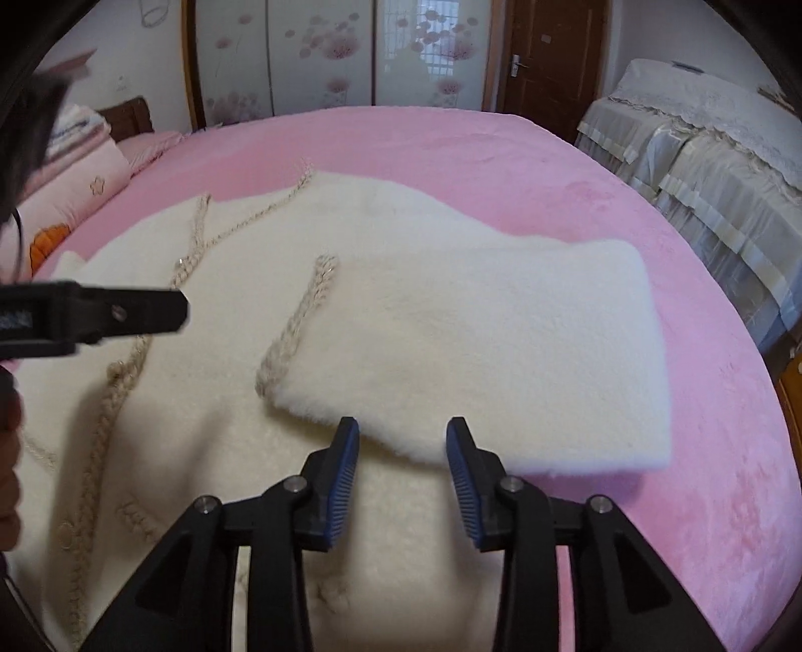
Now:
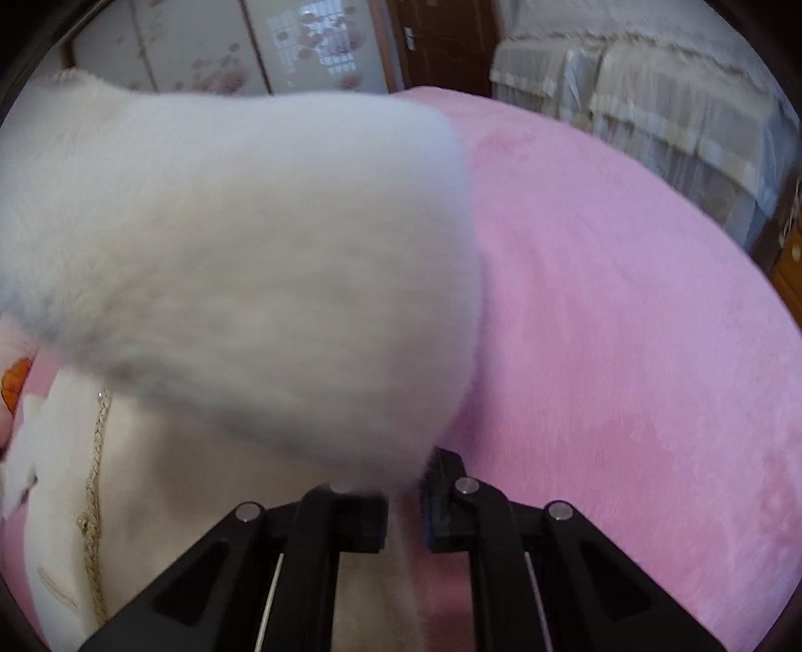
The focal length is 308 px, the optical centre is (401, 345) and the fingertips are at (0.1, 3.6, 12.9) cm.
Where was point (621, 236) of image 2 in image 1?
[661, 292]
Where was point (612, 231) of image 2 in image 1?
[655, 286]
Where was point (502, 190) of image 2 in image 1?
[581, 229]
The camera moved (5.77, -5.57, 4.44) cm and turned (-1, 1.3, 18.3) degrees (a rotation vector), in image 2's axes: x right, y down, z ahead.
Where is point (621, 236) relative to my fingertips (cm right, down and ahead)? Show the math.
Same point in image 1: (661, 292)
Lens distortion: too large to triangulate
Depth by eye ≈ 20.1 cm
Right of the camera ≈ 18.9 cm
Down from the camera ≈ -9.4 cm
Offset = (right, down, depth) − fingertips = (18.9, -9.4, 20.1) − (0.1, 3.6, 12.9) = (18.8, -13.0, 7.2) cm
If I closed now, would that point be between the fingertips? no
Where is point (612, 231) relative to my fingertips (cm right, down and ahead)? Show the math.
Same point in image 1: (655, 286)
Lens distortion: too large to triangulate
Depth by eye ≈ 20.6 cm
Right of the camera ≈ 18.3 cm
Down from the camera ≈ -9.9 cm
Offset = (right, down, depth) − fingertips = (18.3, -9.9, 20.6) − (0.1, 3.6, 12.9) = (18.2, -13.5, 7.7) cm
If I closed now, would that point be between the fingertips? no
